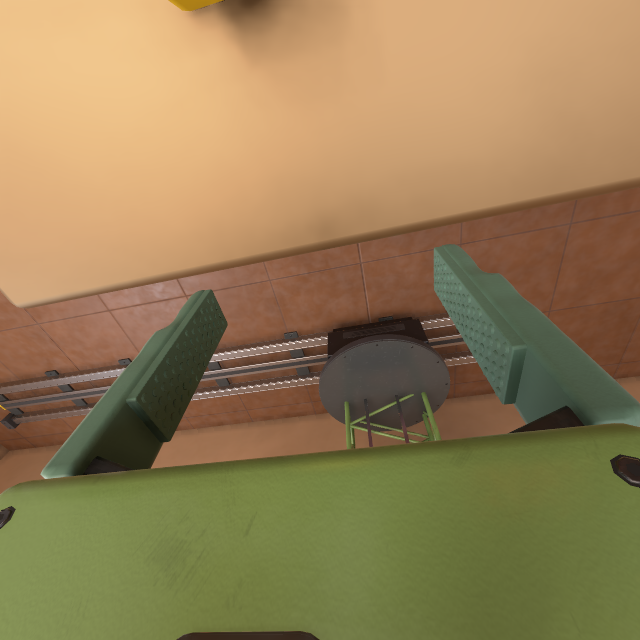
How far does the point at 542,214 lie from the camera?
1013 millimetres

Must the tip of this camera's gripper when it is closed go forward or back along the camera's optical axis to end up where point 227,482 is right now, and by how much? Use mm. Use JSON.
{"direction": "back", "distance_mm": 98}

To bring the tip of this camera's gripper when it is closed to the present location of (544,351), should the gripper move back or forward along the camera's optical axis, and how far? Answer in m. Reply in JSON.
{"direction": "back", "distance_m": 0.075}

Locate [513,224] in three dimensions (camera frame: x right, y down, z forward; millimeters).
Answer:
(666, -329, 1034)

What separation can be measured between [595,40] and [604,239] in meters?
1.221

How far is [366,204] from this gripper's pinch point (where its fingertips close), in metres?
0.116

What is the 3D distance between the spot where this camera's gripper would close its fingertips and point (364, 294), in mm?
1078

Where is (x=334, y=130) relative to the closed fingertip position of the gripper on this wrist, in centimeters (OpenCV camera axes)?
(0.9, -11.3, 5.7)

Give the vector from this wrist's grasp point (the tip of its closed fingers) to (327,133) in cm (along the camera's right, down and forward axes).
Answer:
(0.4, -11.2, 5.8)

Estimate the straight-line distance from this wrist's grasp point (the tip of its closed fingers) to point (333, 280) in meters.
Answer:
1.039

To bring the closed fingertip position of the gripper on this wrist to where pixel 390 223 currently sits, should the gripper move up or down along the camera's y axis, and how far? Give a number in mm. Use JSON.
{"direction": "up", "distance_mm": 61}

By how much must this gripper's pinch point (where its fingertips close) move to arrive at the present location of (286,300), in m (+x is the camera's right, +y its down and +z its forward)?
(-0.138, -0.065, 1.086)

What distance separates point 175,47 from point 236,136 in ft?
0.180

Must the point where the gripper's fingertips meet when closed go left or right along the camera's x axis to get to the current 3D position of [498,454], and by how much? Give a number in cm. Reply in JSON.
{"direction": "right", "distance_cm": 2.4}

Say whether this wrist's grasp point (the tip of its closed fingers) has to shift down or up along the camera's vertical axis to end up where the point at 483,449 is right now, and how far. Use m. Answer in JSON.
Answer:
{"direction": "down", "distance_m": 0.033}

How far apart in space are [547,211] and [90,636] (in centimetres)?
131.5

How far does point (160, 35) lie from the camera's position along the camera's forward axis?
0.179 meters

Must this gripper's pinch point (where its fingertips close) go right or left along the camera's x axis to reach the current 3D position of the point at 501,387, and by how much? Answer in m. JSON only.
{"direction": "right", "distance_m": 0.051}

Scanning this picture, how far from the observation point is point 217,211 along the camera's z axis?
235 mm

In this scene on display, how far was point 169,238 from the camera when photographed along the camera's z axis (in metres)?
0.249
